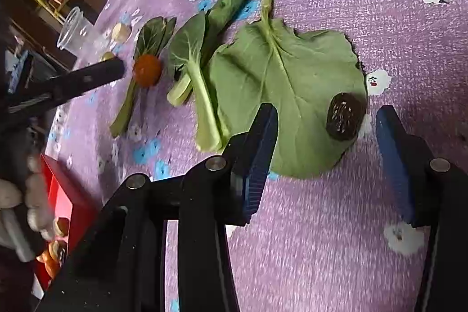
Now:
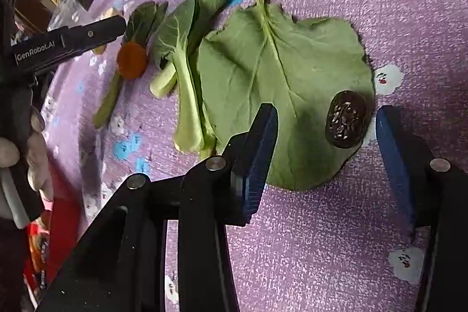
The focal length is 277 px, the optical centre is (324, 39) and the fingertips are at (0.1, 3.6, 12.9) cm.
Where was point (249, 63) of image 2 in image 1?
[258, 72]
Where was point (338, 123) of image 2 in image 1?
[337, 120]
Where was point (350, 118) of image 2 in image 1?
[346, 115]
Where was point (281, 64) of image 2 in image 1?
[286, 72]
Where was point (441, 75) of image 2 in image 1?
[423, 77]
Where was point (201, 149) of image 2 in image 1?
[219, 149]
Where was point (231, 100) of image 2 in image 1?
[244, 105]
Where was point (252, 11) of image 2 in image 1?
[258, 26]
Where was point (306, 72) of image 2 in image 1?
[308, 78]
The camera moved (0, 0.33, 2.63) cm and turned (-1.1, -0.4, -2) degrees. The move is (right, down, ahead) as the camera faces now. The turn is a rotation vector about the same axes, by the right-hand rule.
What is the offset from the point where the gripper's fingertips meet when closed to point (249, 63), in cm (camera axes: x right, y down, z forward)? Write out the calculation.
In image 1: (258, 72)
Lens distortion: small
Without the rotation = (258, 72) rotated by (1.1, 0.4, 2) degrees = (259, 64)
Parallax in x = 259 - 249 = 10 px
Pixels from centre = 259 - 324 = -65 px
Depth = (focal length * move right - pixels from centre * move ahead) / parallax = (277 * 0 - (-65) * 2.63) / 10 = (0 - (-170.95)) / 10 = 170.95 / 10 = 17.1 cm
Right of the camera ≈ -4.8 cm
Down from the camera ≈ 1.6 cm
From the fingertips = (right, down, depth) - fingertips = (-4.8, 1.6, 17.1) - (0.1, 3.6, 12.9) = (-4.9, -2.0, 4.2) cm
Between the fingers? no
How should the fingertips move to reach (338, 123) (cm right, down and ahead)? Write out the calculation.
In image 1: (337, 120)
Lens distortion: small
Without the rotation = (337, 120) rotated by (1.1, 0.4, 2) degrees = (336, 115)
Parallax in y = 115 - 123 = -8 px, too small to triangulate
Depth by eye ≈ 12.1 cm
Right of the camera = (x - centre x) * depth / focal length = (338 - 324) * 12.1 / 277 = 0.6 cm
Down from the camera = (y - centre y) * depth / focal length = (123 - 39) * 12.1 / 277 = 3.7 cm
From the fingertips = (right, down, depth) - fingertips = (0.6, 3.7, 12.1) - (0.1, 3.6, 12.9) = (0.5, 0.1, -0.8) cm
Between the fingers? yes
